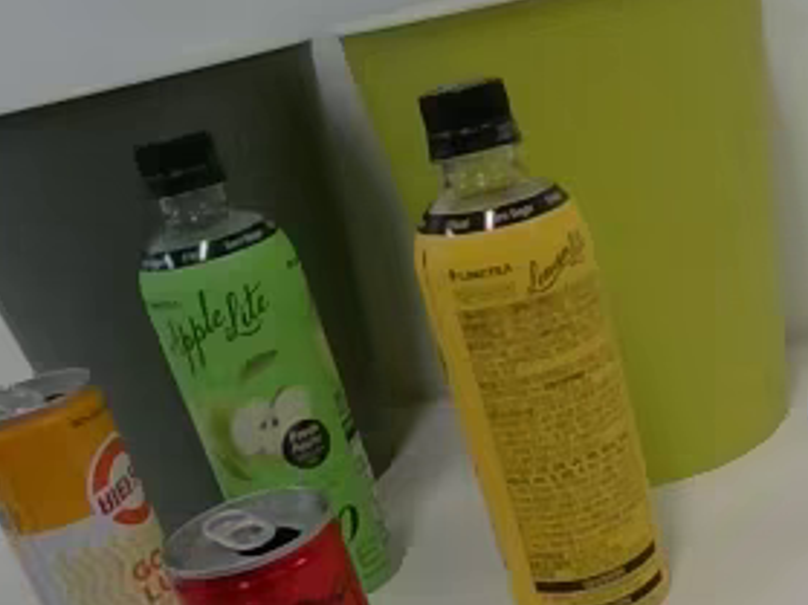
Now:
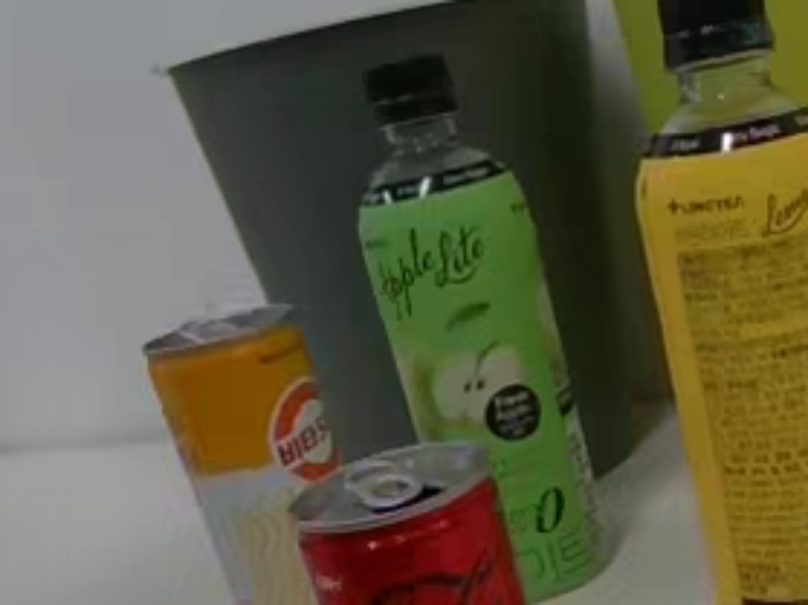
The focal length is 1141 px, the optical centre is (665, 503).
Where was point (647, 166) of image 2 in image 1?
[424, 240]
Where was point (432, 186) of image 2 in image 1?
[212, 250]
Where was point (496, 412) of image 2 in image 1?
[292, 445]
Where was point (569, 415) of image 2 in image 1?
[353, 439]
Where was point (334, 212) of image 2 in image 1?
[102, 271]
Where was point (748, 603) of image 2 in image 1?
[540, 586]
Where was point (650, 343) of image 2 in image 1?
[395, 353]
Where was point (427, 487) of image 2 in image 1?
[281, 529]
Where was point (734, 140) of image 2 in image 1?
[496, 218]
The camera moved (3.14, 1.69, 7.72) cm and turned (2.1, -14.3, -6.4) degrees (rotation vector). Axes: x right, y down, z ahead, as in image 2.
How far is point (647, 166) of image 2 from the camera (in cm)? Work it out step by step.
Same point in image 1: (424, 240)
Lens distortion: small
Corrected for the turn = (424, 240) rotated by (-2.1, 14.3, 6.4) degrees = (740, 279)
Shift in y = 279 - 166 = 113 px
Pixels from centre = 279 - 503 = -224 px
Depth = (focal length * move down - pixels from centre * move ahead) / shift = (1141 * 1.69 - (-224) * 7.72) / 113 = (1928.29 - (-1729.28)) / 113 = 3657.57 / 113 = 32.4 cm
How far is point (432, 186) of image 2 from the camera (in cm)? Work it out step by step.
Same point in image 1: (212, 250)
Lens distortion: small
Corrected for the turn = (212, 250) rotated by (-2.1, 14.3, 6.4) degrees = (545, 277)
Shift in x = 545 - 432 = 113 px
Pixels from centre = 545 - 665 = -120 px
Depth = (focal length * move right - pixels from centre * move ahead) / shift = (1141 * 3.14 - (-120) * 7.72) / 113 = (3582.74 - (-926.4)) / 113 = 4509.14 / 113 = 39.9 cm
